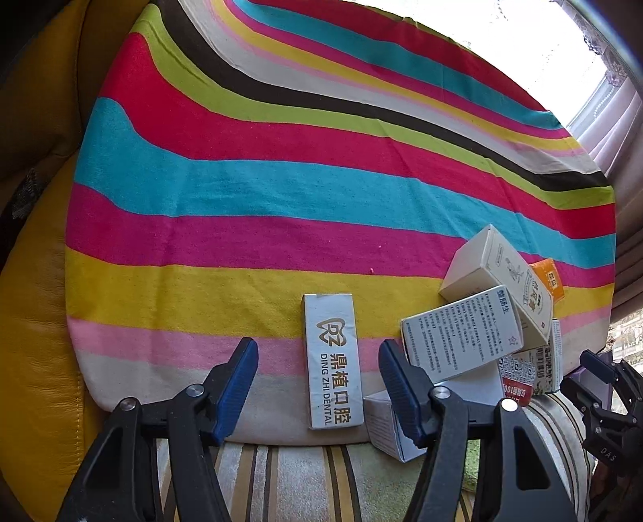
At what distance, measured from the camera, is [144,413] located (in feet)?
0.20

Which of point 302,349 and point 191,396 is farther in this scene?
point 302,349

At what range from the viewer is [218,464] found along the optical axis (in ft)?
0.34

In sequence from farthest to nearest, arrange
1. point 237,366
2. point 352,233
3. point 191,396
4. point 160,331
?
point 352,233
point 160,331
point 237,366
point 191,396

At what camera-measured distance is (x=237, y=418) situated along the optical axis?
0.08 metres

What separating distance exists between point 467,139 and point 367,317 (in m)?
0.36

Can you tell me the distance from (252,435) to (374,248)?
15.3 cm

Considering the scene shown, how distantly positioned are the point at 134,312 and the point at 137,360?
0.107 feet

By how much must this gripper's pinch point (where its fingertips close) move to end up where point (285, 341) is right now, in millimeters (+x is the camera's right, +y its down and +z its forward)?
(-19, 4, 15)

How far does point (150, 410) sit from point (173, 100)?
9.54 inches

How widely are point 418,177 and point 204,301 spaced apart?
226 mm

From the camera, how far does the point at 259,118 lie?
0.724ft

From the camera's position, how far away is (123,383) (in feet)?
0.37

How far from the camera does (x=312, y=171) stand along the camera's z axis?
0.20 m

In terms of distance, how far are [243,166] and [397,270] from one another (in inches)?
6.05

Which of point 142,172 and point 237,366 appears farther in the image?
point 142,172

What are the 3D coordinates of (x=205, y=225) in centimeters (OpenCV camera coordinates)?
(-8.1, -3.8, 16.6)

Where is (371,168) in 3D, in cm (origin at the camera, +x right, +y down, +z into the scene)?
(5.2, -10.4, 21.6)

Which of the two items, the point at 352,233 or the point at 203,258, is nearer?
the point at 203,258

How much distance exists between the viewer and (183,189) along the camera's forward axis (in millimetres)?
173

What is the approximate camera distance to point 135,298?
136 millimetres

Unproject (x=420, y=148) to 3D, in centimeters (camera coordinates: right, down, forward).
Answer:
(12.4, -15.5, 25.1)

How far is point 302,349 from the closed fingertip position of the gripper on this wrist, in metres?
0.02

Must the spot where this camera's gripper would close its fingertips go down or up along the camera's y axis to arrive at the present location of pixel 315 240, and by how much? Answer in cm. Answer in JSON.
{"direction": "up", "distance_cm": 6.2}

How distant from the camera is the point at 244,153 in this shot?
198 mm

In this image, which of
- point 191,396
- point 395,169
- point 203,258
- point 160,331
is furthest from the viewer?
point 395,169

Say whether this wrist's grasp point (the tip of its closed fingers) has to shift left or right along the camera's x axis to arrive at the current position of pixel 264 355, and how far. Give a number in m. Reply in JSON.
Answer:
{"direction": "left", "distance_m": 0.031}
